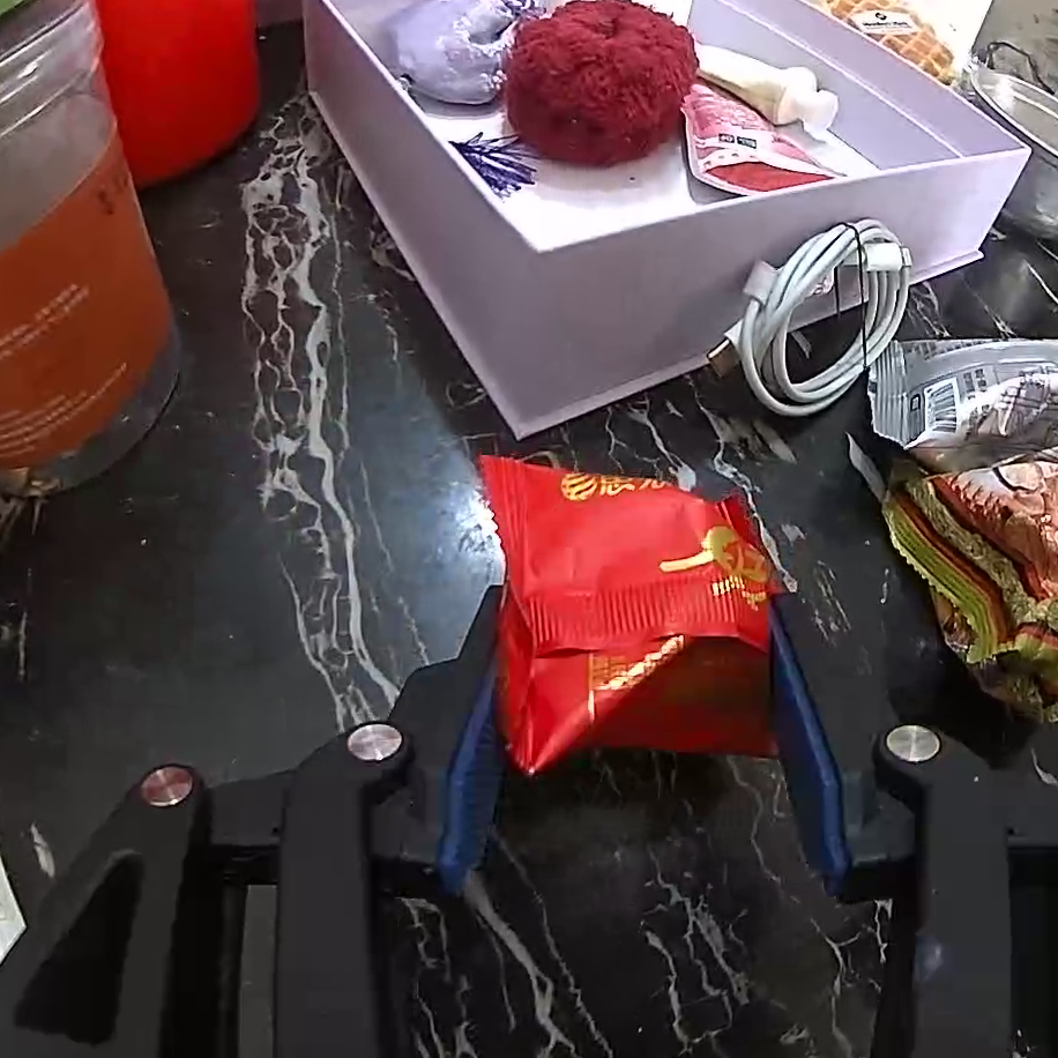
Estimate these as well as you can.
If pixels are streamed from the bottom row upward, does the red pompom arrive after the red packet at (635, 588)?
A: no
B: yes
B
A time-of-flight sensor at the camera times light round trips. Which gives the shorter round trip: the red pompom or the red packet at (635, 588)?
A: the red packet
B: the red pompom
A
